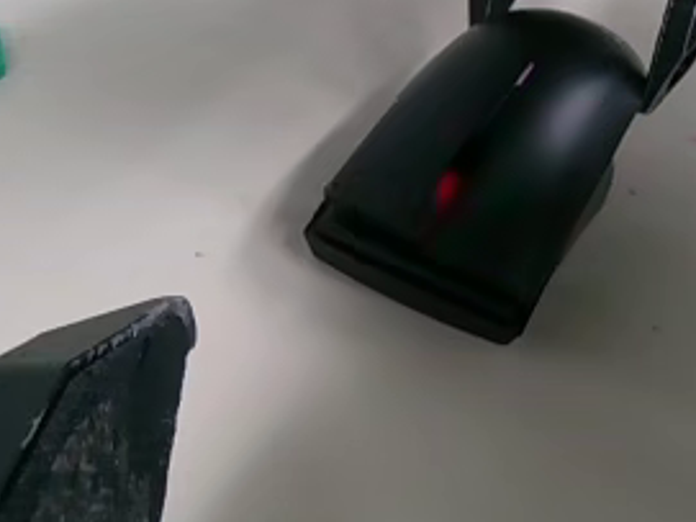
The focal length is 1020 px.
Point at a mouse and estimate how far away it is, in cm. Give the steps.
Pixel: (473, 186)
Edges: (396, 103), (586, 220)
Size in the image = √((586 - 396)² + (220 - 103)²) = 223 px
Physical size ≈ 5.7 cm
Distance from the camera = focal length · physical size / size in the image = 1020 · 5.7 / 223 = 26.1 cm
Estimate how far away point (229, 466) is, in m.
0.193
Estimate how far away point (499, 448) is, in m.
0.212
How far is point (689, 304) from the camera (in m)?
0.266
